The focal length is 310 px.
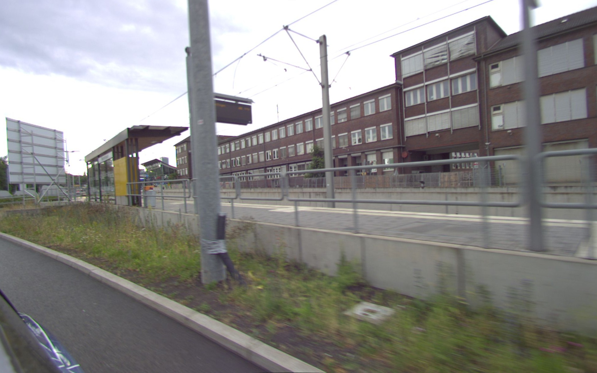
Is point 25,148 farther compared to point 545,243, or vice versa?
point 25,148

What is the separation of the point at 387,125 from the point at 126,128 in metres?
36.1

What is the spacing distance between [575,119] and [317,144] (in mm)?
33228

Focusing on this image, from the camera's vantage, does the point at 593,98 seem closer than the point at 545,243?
No

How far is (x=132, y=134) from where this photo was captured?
1253 cm

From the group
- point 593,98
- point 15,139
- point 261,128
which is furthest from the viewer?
point 261,128

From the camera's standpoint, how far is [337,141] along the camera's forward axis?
49792mm

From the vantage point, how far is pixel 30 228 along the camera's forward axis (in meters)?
11.4

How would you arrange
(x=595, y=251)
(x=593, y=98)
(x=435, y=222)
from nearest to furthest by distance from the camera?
(x=595, y=251)
(x=435, y=222)
(x=593, y=98)

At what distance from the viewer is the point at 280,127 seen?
2418 inches

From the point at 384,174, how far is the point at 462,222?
39.6 metres

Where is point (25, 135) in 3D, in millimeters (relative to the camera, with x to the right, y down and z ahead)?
(-13252, -2399, 15291)

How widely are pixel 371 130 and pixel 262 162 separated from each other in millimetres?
29422

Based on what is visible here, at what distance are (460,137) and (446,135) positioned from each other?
1.64m

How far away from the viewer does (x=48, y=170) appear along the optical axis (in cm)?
1686

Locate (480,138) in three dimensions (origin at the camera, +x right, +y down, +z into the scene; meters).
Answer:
(20.68, -5.08, 34.41)

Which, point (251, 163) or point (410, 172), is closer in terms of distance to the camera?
point (410, 172)

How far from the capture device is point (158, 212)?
9.45 m

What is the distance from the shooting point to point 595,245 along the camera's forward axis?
2.91m

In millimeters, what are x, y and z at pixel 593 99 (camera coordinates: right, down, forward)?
(25915, -7200, 26842)

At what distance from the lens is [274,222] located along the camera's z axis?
572 cm

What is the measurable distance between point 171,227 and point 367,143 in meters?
40.6

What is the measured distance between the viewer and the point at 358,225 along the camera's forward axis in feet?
16.5
